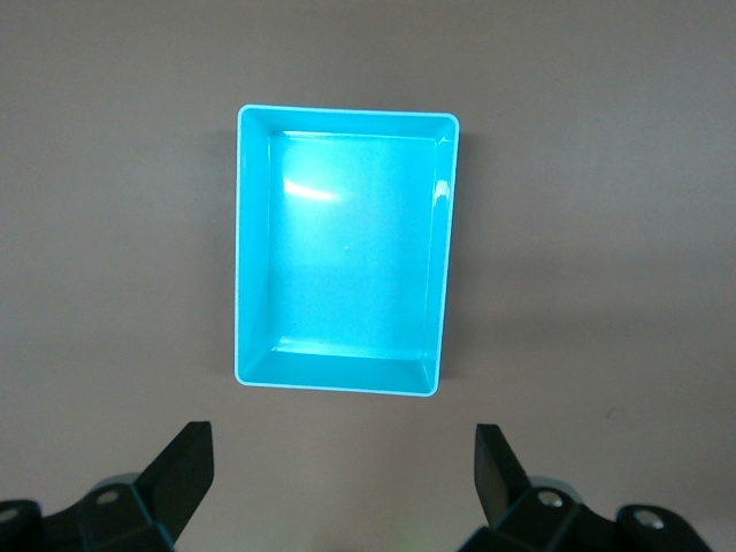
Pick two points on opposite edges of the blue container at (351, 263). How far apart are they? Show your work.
Real size ≈ 32.2 cm
Edge pixels: (335, 390), (348, 111)
Size in pixels = √((348 − 335)² + (390 − 111)²) = 279 px
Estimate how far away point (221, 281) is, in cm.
61.1
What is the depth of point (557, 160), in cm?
57.8
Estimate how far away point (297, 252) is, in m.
0.604
